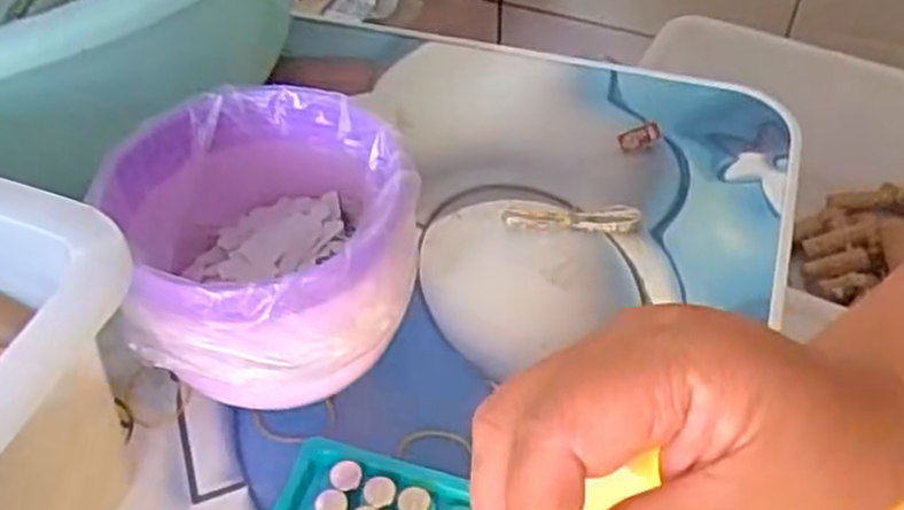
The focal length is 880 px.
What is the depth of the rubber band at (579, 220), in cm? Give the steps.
Edge pixels: (503, 221), (641, 219)
Actual size ~ 6.5 cm
Apparent size = sqrt((641 - 503)**2 + (221 - 219)**2) = 138 px
Depth = focal length * actual size / apparent size = 880 * 6.5 / 138 = 41.4 cm
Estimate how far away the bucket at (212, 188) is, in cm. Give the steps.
Edge pixels: (87, 200), (417, 200)
Actual size ~ 12.8 cm
Apparent size = 417 - 87 = 330 px
Depth = focal length * actual size / apparent size = 880 * 12.8 / 330 = 34.1 cm
